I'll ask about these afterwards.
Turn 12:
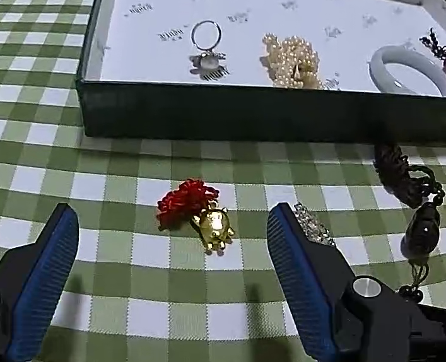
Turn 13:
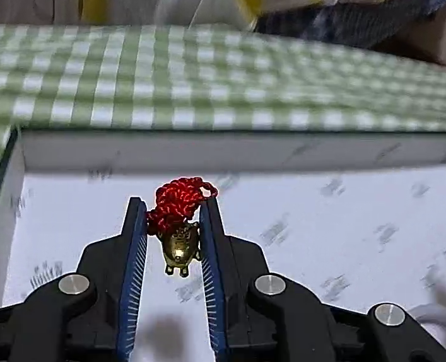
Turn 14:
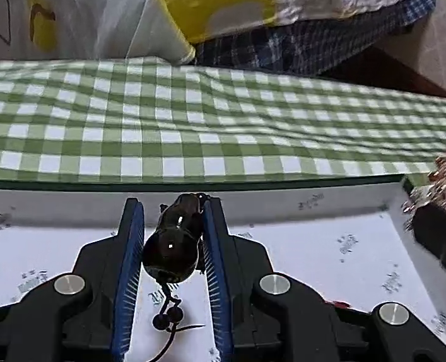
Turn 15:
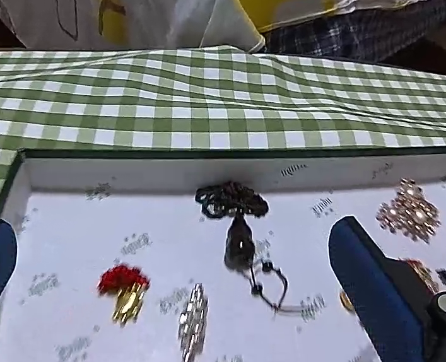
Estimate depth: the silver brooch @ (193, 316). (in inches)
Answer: Looks like 7.8in.
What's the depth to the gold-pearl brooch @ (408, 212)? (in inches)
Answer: 10.3in or so.
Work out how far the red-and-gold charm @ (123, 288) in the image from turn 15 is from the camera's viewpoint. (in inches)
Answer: About 7.8in from the camera.
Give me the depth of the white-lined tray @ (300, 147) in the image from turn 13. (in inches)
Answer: It's 9.6in away.
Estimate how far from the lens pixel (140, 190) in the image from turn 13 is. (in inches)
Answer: About 8.8in from the camera.
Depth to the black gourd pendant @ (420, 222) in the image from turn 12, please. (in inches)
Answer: Depth: 6.5in.
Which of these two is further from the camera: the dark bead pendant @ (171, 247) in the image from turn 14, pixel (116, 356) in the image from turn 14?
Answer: The dark bead pendant @ (171, 247) in the image from turn 14 sits farther back.
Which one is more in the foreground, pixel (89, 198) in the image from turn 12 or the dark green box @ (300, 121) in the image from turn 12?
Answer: The nearer one is pixel (89, 198) in the image from turn 12.
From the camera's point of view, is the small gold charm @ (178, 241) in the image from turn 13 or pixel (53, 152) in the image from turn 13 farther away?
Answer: Farther: pixel (53, 152) in the image from turn 13
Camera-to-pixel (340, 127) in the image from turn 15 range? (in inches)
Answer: It's 11.9in away.
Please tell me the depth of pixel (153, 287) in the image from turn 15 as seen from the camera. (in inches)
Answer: The camera is 8.2in from pixel (153, 287) in the image from turn 15.
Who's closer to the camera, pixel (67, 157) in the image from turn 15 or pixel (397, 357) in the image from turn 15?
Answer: Pixel (397, 357) in the image from turn 15 is closer to the camera.
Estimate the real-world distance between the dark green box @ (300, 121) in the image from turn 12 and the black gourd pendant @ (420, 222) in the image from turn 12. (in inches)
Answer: Best guess: 3.0in.
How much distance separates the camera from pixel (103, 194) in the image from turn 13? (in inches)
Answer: That's 8.5in.
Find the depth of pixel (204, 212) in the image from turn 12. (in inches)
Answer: I'd say 6.3in.
